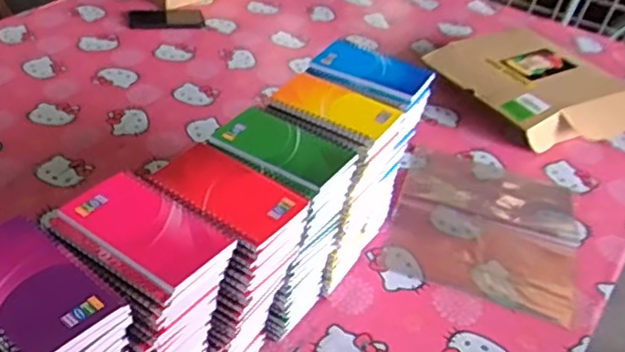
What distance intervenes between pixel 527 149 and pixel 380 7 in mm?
703

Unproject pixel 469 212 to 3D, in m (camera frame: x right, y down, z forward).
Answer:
(0.243, 0.060, 1.046)

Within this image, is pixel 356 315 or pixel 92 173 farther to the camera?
pixel 92 173

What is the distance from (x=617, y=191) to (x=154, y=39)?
941 millimetres

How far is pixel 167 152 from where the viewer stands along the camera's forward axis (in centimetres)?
101.5

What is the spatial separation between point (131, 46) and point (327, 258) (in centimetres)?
76.6

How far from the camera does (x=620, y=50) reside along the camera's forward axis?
1.753 m

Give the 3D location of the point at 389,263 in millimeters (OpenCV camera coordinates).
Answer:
(106, 125, 907)

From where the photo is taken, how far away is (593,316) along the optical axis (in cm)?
91.0

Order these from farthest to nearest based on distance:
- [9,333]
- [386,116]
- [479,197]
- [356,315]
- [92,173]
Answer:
[479,197] > [92,173] > [356,315] > [386,116] > [9,333]

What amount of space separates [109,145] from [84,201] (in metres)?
0.524

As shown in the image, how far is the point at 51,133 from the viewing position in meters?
1.021

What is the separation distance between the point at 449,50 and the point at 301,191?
2.412ft

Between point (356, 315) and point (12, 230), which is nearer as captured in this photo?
point (12, 230)

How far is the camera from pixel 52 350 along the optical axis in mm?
391

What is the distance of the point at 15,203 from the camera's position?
2.797ft

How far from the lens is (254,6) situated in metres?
1.571

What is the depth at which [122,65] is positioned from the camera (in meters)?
1.234

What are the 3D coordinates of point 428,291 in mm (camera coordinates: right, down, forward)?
(156, 160, 884)

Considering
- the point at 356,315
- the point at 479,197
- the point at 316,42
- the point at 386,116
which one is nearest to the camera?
the point at 386,116

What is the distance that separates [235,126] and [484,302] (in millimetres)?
438

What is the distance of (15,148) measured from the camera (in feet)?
3.181

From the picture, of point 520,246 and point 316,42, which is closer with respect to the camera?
point 520,246
